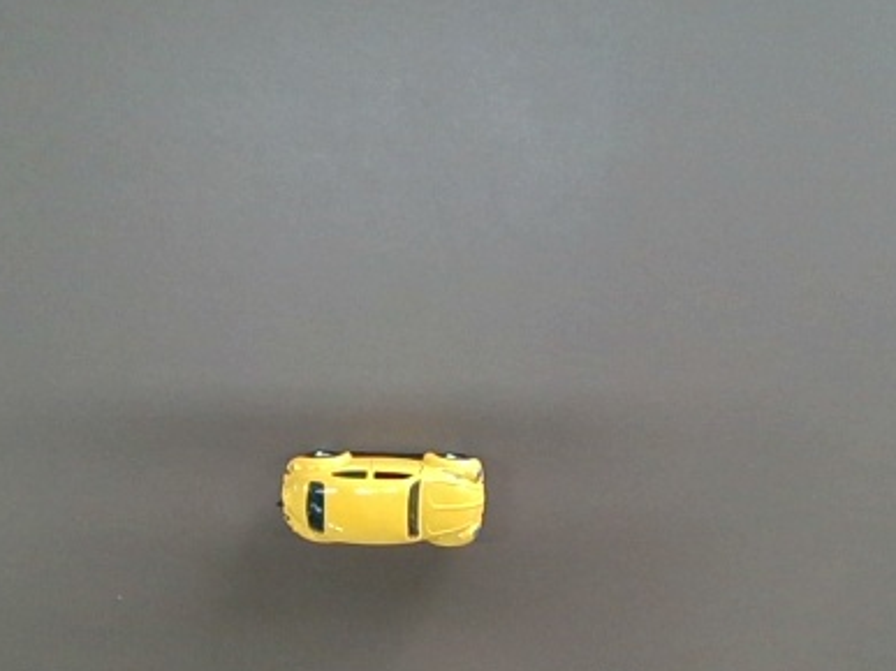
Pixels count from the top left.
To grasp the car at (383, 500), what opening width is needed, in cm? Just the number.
4.6
